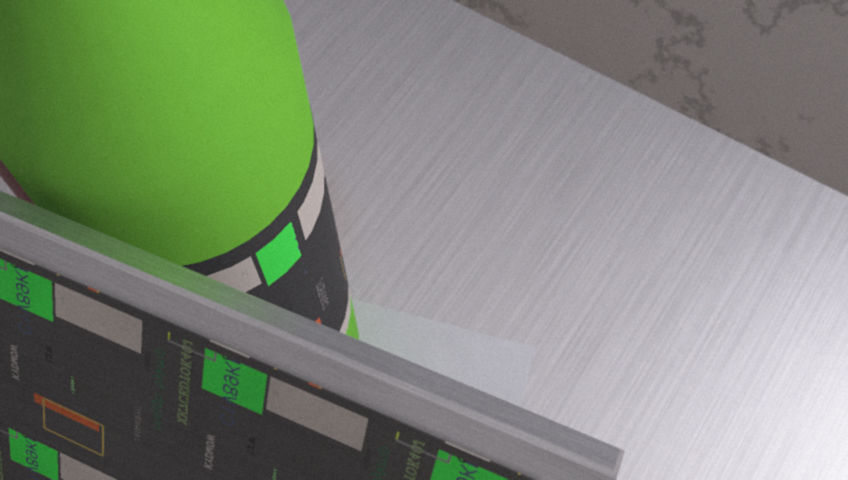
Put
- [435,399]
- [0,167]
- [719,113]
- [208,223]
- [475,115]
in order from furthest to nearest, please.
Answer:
1. [719,113]
2. [475,115]
3. [0,167]
4. [208,223]
5. [435,399]

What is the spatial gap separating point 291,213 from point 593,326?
0.18 metres

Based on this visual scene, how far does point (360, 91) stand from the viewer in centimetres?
44.8

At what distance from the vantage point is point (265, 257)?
0.25 meters

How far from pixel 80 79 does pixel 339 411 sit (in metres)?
0.08

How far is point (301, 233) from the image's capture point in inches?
10.35

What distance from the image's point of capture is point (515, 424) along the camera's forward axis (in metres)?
0.18

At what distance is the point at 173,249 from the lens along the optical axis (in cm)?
23.0

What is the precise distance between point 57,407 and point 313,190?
0.09 m

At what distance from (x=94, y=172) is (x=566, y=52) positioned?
0.61 m

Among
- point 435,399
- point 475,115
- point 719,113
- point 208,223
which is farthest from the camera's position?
point 719,113

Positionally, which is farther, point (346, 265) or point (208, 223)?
point (346, 265)

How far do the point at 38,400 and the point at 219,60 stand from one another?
0.09m

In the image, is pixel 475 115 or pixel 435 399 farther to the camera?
pixel 475 115

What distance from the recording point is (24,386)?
0.22m

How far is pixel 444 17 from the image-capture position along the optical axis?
468 millimetres

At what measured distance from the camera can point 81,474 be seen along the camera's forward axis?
0.757ft

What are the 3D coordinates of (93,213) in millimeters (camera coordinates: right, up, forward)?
(-74, 6, 214)

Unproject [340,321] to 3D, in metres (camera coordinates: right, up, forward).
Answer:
(-0.029, -0.029, 0.334)

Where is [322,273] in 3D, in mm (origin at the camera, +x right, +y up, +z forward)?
(-31, -10, 293)

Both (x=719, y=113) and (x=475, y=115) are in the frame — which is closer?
(x=475, y=115)

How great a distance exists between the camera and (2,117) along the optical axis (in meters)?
0.20

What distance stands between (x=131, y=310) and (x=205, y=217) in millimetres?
34
